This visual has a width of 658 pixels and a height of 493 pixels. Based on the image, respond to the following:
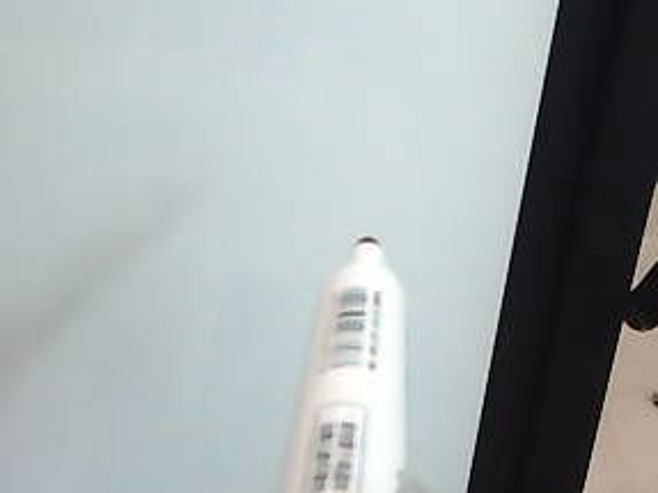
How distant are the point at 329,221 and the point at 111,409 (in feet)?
0.32

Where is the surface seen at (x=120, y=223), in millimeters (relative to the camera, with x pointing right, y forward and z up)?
(-62, 319, 7)

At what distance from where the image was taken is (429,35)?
294 millimetres

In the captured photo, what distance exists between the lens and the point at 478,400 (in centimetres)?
35.5

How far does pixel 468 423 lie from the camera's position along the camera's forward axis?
359 millimetres

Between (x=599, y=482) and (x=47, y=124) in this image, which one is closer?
(x=47, y=124)

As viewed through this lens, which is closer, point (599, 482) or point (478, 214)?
point (478, 214)

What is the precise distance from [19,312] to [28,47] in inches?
3.37

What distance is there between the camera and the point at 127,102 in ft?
0.99

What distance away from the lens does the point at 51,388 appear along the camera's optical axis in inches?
13.63

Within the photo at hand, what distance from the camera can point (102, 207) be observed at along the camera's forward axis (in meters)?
0.32

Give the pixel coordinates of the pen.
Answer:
(338, 478)

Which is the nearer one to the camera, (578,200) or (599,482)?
(578,200)

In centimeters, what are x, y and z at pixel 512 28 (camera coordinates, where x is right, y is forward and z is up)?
(5.3, 29.4, 6.3)

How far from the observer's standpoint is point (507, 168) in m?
0.32

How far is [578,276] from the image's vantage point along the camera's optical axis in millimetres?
318

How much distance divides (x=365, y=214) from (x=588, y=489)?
1.37m
